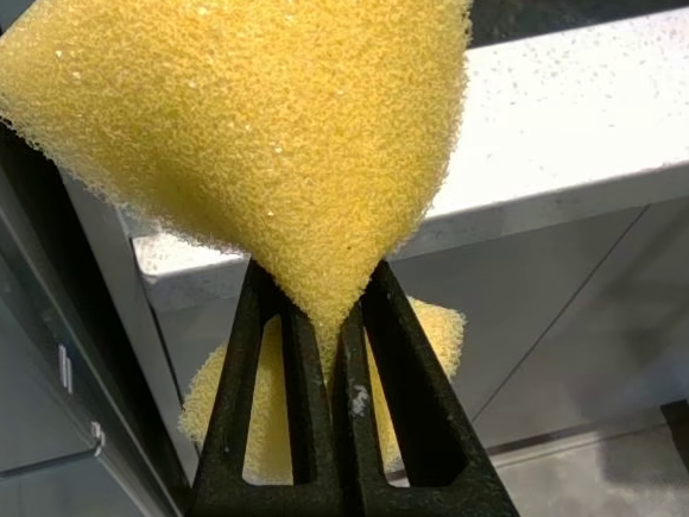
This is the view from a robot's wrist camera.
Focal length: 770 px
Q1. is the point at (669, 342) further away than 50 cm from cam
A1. yes

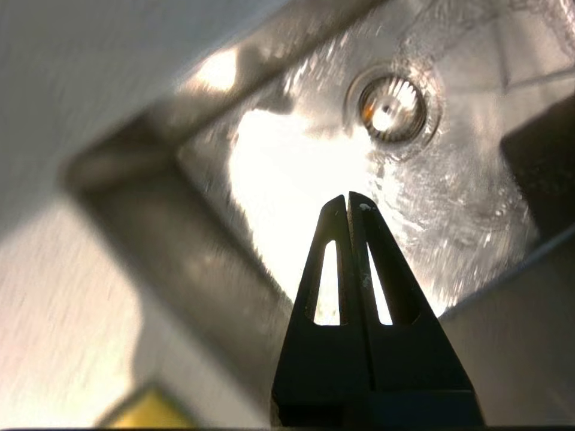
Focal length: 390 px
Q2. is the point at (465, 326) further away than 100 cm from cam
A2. no

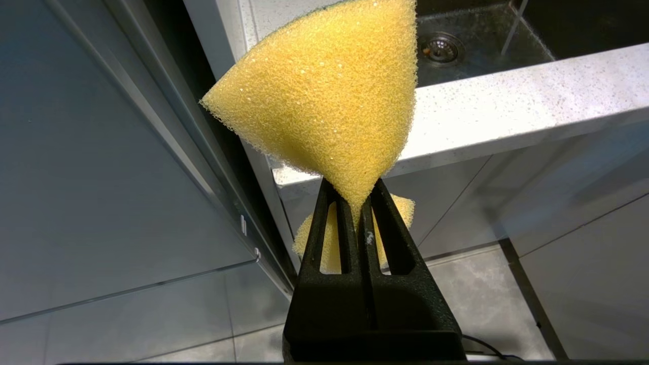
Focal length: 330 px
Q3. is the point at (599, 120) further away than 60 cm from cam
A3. no

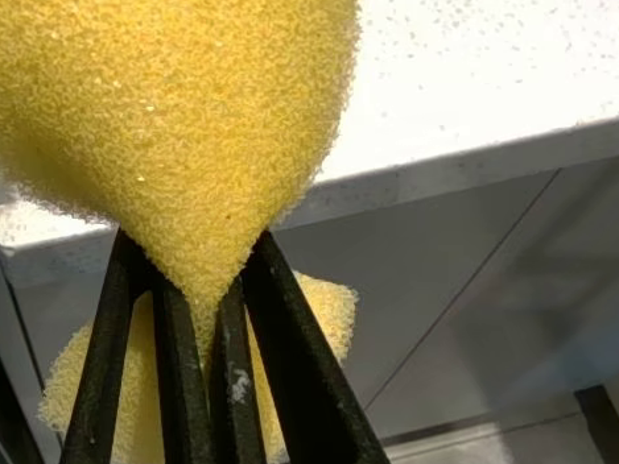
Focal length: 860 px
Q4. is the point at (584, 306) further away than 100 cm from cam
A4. no

